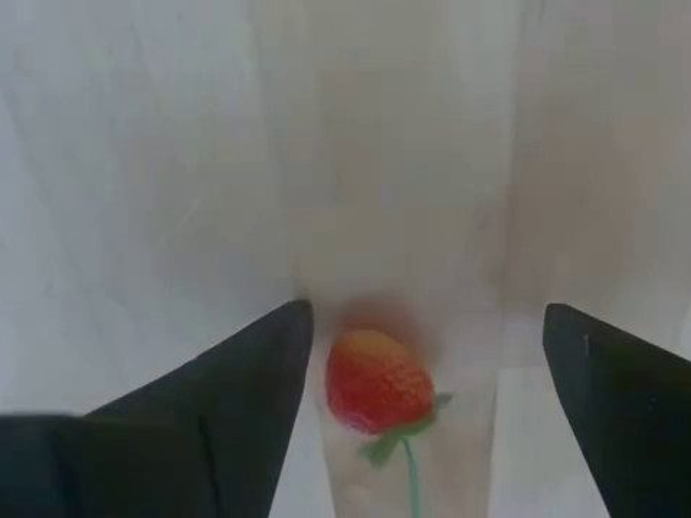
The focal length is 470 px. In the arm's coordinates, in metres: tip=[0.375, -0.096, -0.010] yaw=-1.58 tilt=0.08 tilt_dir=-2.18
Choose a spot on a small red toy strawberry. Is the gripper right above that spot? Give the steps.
Small red toy strawberry: pixel (380, 382)
Going straight down, the gripper lands at: (425, 338)
Gap right in the picture ≈ -0.012 m
Gap up in the picture ≈ -0.002 m
Picture right, in the arm's axes = (cos(yaw), sin(yaw)) = (cos(-1.58), sin(-1.58)) = (-0.009, -1.000)
Picture up, in the arm's axes = (-sin(yaw), cos(yaw)) = (1.000, -0.009)
Move = gap right · picture right + gap up · picture up = -0.012 · (-0.009, -1.000) + (-0.002) · (1.000, -0.009) = (-0.002, 0.012) m
New position = tip + move = (0.375, -0.096) + (-0.002, 0.012) = (0.373, -0.084) m
Length of the move = √((-0.002)² + 0.012²) = 0.012 m
Lined up (within 0.02 m)? 0.012 < 0.02, so yes
